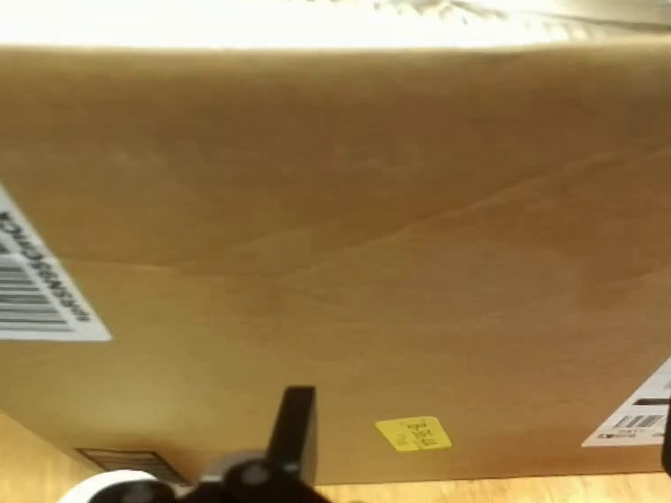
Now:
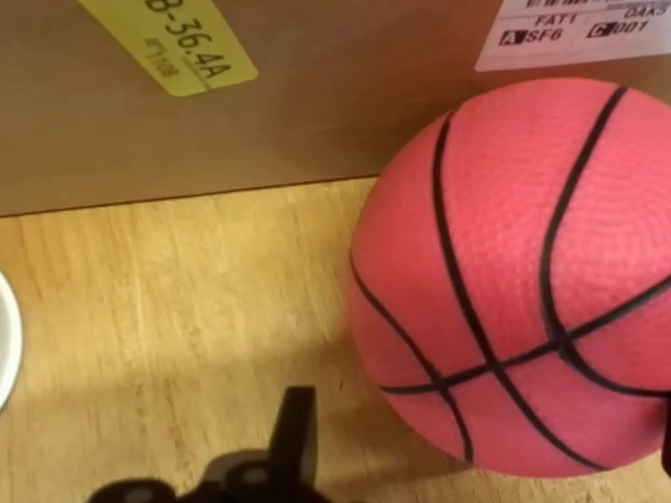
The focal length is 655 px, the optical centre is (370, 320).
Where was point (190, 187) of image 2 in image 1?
[380, 480]
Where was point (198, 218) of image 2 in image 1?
[381, 499]
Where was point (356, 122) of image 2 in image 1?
[500, 460]
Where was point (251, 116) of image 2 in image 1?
[437, 457]
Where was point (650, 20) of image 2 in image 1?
out of view
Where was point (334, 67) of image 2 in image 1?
[495, 443]
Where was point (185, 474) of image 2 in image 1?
out of view
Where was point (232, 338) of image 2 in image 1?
out of view
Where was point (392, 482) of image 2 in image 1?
out of view
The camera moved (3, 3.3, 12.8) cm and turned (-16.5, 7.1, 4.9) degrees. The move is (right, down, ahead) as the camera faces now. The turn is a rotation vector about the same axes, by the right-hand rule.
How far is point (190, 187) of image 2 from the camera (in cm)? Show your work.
Same point in image 1: (380, 480)
Lens distortion: small
Without the rotation = (380, 480) rotated by (16.5, -7.1, -4.9) degrees = (304, 291)
Shift in x = 304 − 190 = 114 px
Pixels from centre = 304 − 370 = -66 px
Depth = (focal length × move right − pixels from centre × move ahead) / shift = (655 × 3 − (-66) × 12.8) / 114 = (1965 − (-844.8)) / 114 = 2809.8 / 114 = 24.6 cm
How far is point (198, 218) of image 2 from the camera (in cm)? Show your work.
Same point in image 1: (381, 499)
Lens distortion: small
Without the rotation = (381, 499) rotated by (16.5, -7.1, -4.9) degrees = (307, 308)
Shift in x = 307 − 198 = 109 px
Pixels from centre = 307 − 370 = -63 px
Depth = (focal length × move right − pixels from centre × move ahead) / shift = (655 × 3 − (-63) × 12.8) / 109 = (1965 − (-806.4)) / 109 = 2771.4 / 109 = 25.4 cm
